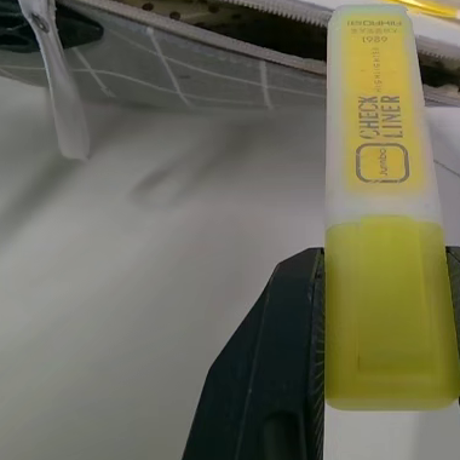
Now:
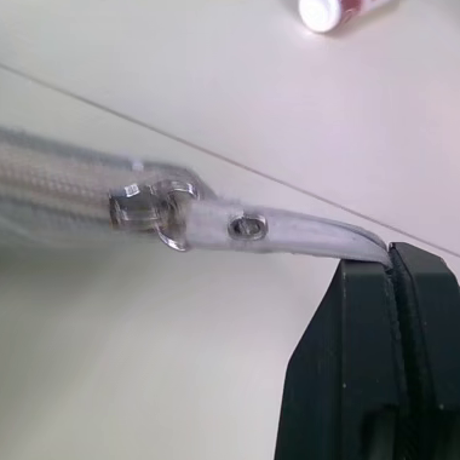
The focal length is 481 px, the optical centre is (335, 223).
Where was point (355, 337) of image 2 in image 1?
on the gripper
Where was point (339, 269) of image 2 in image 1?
on the gripper
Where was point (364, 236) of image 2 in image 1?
moved
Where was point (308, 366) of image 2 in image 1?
on the gripper
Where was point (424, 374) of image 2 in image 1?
on the gripper
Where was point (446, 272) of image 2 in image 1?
on the gripper
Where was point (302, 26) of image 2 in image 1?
out of view
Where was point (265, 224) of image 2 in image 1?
moved
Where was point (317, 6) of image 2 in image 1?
out of view
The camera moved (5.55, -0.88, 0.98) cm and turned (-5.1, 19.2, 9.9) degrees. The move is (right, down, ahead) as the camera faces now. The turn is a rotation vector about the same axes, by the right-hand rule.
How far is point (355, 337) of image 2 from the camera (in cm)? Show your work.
Same point in image 1: it moves with the camera, so can't triangulate
Depth by eye ~ 6.5 cm
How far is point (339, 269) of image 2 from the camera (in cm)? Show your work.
Same point in image 1: it moves with the camera, so can't triangulate
Depth by eye ~ 8.0 cm
